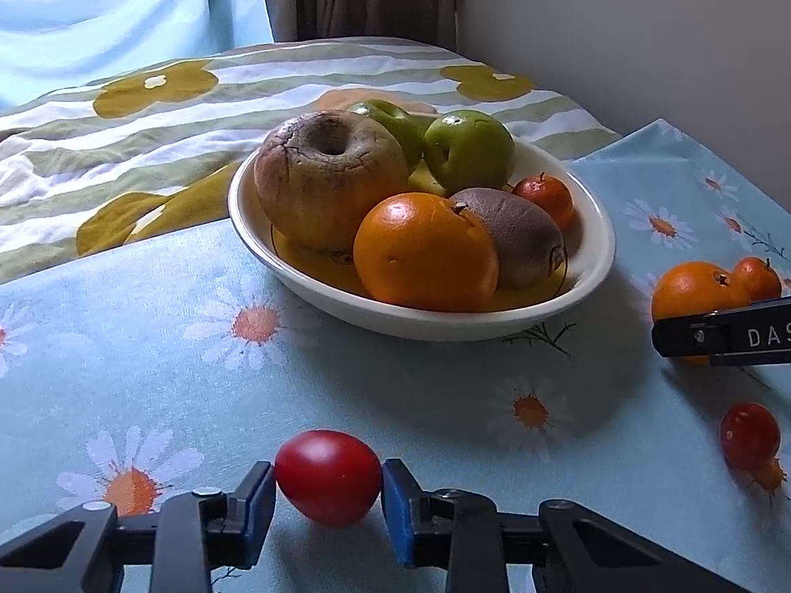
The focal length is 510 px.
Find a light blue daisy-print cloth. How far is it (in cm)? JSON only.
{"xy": [136, 374], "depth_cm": 20.8}
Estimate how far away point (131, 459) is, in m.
0.181
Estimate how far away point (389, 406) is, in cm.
19.7
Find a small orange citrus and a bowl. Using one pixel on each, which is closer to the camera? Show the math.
Small orange citrus: at (422, 252), depth ≈ 18.0 cm
Bowl: at (591, 237), depth ≈ 23.3 cm
Comparison: 18.0 < 23.3
Answer: small orange citrus
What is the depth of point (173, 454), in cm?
18.3
